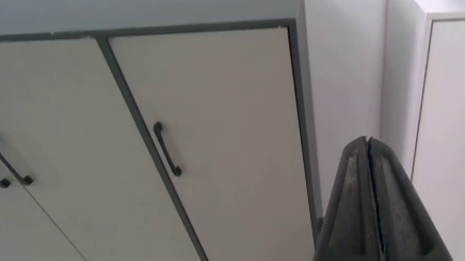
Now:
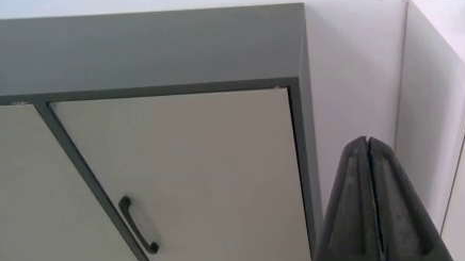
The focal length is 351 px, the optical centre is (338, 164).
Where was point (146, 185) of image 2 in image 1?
[176, 112]
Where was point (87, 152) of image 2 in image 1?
[132, 82]
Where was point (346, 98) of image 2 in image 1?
[337, 63]
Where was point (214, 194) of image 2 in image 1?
[229, 121]
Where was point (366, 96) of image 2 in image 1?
[354, 61]
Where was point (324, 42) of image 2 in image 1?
[318, 12]
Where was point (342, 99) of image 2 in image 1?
[334, 64]
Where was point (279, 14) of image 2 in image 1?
out of view
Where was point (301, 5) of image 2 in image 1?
out of view
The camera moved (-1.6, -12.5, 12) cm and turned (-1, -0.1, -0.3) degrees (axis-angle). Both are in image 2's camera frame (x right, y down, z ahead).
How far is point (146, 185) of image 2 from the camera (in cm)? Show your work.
In image 1: (176, 112)
Lens distortion: small
With the camera's turn undone = (176, 112) rotated by (1, 0.1, 0.3) degrees = (177, 105)
Shift in y = 105 - 185 = -80 px
Pixels from centre = 105 - 164 = -59 px
Depth = (focal length · move down - pixels from centre · move ahead) / shift = (351 · (-12.5) - (-59) · 12) / (-80) = (-4387.5 - (-708)) / (-80) = -3679.5 / (-80) = 46.0 cm
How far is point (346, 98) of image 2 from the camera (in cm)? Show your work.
In image 1: (337, 63)
Lens distortion: small
With the camera's turn undone = (337, 63) rotated by (1, 0.1, 0.3) degrees = (338, 56)
Shift in y = 56 - 98 = -42 px
Pixels from centre = 56 - 164 = -108 px
Depth = (focal length · move down - pixels from centre · move ahead) / shift = (351 · (-12.5) - (-108) · 12) / (-42) = (-4387.5 - (-1296)) / (-42) = -3091.5 / (-42) = 73.6 cm
